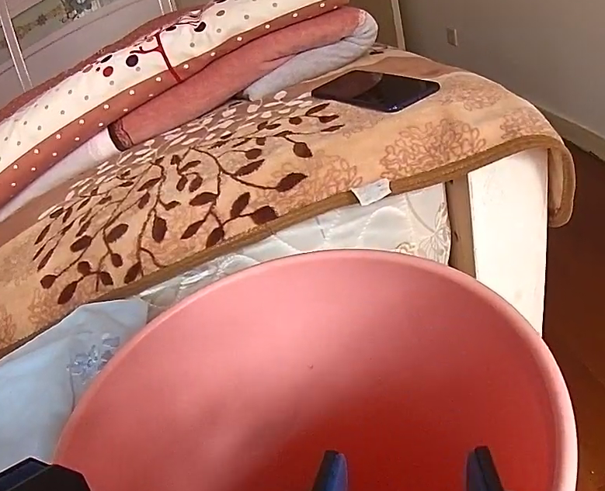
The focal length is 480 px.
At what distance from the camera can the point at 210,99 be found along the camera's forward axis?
0.632 metres

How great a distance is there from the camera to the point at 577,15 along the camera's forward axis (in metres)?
1.175

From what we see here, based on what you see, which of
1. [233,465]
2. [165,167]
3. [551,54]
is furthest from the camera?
[551,54]

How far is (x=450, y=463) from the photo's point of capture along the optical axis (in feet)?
0.820

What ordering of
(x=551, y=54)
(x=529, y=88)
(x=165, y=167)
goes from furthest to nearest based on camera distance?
(x=529, y=88)
(x=551, y=54)
(x=165, y=167)

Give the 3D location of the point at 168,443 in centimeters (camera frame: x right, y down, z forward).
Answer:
(-8.0, 10.7, 24.8)

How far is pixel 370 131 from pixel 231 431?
29.7cm

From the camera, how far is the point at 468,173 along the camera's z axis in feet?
1.404

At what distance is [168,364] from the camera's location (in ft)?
0.824

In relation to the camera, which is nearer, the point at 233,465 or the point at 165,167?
the point at 233,465

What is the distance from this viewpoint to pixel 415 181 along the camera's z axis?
16.99 inches

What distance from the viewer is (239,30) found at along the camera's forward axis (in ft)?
1.892

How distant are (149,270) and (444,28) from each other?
2.081 meters

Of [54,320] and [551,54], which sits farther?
[551,54]

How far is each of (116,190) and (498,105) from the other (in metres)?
0.409

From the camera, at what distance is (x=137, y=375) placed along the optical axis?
0.240 m

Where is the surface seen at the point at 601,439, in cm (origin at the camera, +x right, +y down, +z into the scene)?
(44.3, 28.1, 57.1)

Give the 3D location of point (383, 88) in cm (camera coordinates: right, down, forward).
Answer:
(8.1, -17.8, 51.0)

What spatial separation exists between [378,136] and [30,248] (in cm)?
39.9

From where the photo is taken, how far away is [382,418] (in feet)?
0.902

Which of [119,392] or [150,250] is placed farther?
[150,250]

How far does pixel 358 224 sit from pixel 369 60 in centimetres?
32.2

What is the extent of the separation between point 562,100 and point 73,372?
5.291 ft
